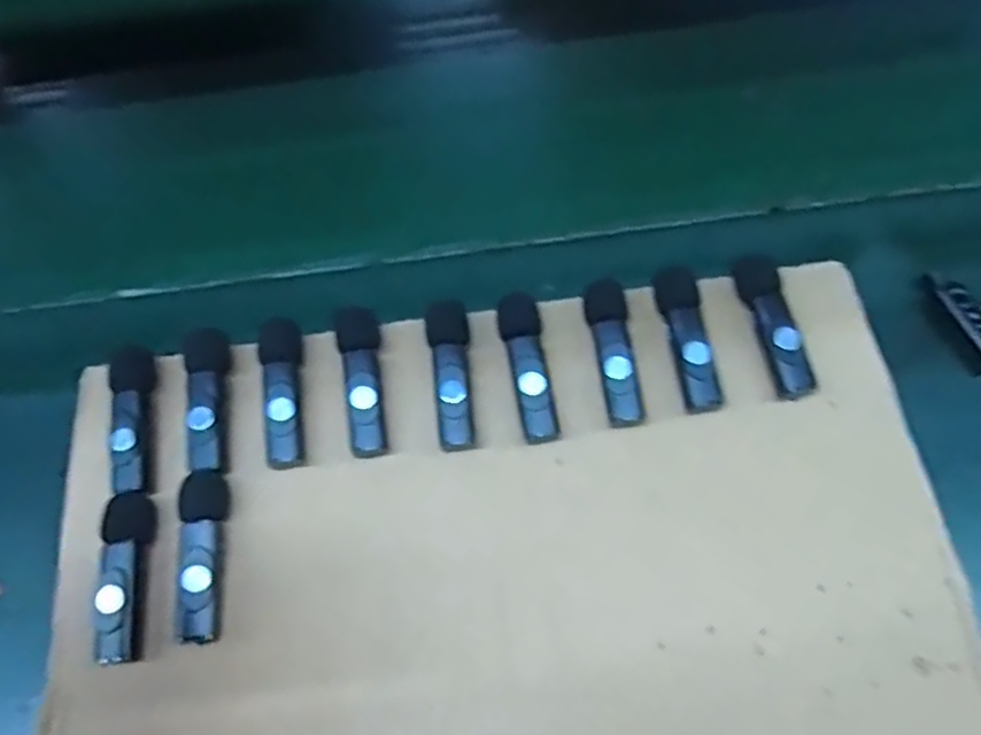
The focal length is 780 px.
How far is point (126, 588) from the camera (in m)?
0.300
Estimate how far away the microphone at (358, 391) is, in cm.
33.5
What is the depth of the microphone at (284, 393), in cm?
33.2
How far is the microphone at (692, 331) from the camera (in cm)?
33.1
